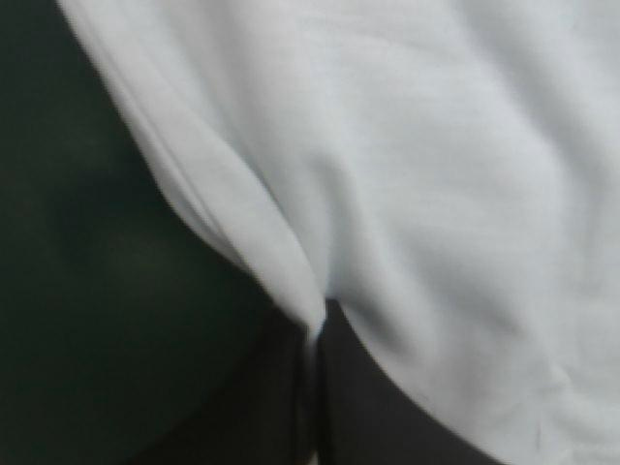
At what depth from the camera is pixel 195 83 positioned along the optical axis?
0.096 m

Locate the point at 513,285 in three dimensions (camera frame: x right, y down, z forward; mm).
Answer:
(47, 18, 110)

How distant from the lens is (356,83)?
9.7cm

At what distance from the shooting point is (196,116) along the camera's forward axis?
9.8cm

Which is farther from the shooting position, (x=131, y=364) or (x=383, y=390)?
(x=131, y=364)

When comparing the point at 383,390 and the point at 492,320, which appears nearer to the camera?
the point at 383,390

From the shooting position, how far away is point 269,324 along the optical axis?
0.333ft

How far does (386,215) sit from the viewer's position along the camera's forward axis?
10.5 centimetres

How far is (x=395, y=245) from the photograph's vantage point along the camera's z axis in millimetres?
107

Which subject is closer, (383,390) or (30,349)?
(383,390)

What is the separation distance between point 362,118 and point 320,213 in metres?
0.022

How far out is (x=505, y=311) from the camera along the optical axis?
11.3 centimetres

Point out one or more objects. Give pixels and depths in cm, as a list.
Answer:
- T-shirt (436, 194): 10.4 cm

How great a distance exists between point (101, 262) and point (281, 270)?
0.039 metres

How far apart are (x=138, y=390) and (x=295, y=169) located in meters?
0.070

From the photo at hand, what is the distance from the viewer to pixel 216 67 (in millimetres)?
94

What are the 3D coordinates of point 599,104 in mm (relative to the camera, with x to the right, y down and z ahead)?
(59, -21, 98)

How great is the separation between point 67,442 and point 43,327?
3.6 cm
